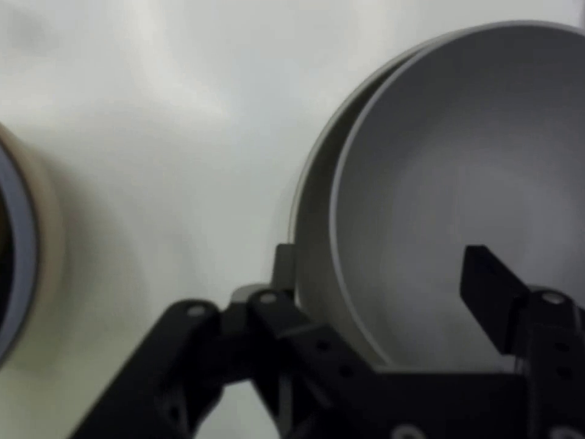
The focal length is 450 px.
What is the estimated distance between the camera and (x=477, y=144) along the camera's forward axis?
0.246 meters

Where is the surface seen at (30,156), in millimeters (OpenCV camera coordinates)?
(-118, -28, 204)

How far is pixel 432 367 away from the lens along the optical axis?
9.26 inches

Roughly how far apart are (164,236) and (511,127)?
7.93 inches

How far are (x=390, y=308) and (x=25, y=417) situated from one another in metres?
0.213

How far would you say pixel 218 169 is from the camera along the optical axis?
25.4 cm

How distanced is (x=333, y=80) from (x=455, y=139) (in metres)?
0.076

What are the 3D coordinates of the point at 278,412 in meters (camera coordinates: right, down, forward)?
(-0.003, 0.046, 0.107)

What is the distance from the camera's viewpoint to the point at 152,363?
3.76 inches

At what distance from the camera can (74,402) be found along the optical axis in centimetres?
25.5

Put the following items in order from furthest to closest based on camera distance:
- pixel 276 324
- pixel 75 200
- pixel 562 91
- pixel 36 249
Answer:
pixel 75 200 > pixel 562 91 > pixel 36 249 > pixel 276 324

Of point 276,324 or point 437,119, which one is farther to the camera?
point 437,119

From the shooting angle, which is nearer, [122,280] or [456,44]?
[456,44]

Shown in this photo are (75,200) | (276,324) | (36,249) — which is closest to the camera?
(276,324)

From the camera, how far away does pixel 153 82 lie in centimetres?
25.1

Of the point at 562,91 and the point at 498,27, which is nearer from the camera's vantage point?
the point at 498,27

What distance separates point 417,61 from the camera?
19.7 centimetres

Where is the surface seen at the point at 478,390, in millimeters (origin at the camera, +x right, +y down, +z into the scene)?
(38, 35, 90)

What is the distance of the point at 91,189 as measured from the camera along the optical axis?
0.251 m

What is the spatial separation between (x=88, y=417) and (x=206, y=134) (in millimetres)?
191

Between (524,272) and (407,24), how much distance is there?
0.158 metres

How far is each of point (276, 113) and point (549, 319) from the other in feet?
0.599

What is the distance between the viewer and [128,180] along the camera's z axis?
0.252 m
